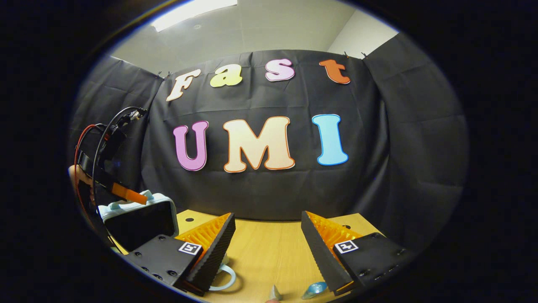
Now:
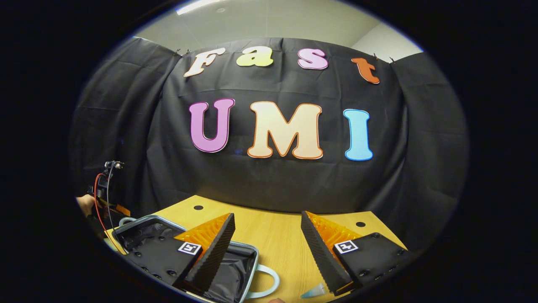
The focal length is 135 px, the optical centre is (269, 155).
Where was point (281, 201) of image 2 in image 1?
[262, 210]
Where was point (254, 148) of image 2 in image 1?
[230, 164]
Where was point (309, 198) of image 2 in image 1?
[288, 206]
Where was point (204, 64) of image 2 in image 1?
[183, 87]
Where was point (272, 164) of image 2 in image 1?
[248, 177]
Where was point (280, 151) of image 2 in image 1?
[253, 165]
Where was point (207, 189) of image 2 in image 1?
[197, 203]
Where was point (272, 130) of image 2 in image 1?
[243, 146]
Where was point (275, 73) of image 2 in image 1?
[245, 90]
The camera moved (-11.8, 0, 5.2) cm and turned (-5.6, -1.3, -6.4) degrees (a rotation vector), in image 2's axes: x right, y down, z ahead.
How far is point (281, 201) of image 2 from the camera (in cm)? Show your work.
In image 1: (262, 210)
Lens distortion: too large to triangulate
Depth by eye: about 65.9 cm
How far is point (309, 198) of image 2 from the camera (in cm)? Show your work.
In image 1: (288, 206)
Lens distortion: too large to triangulate
Depth by eye: about 64.1 cm
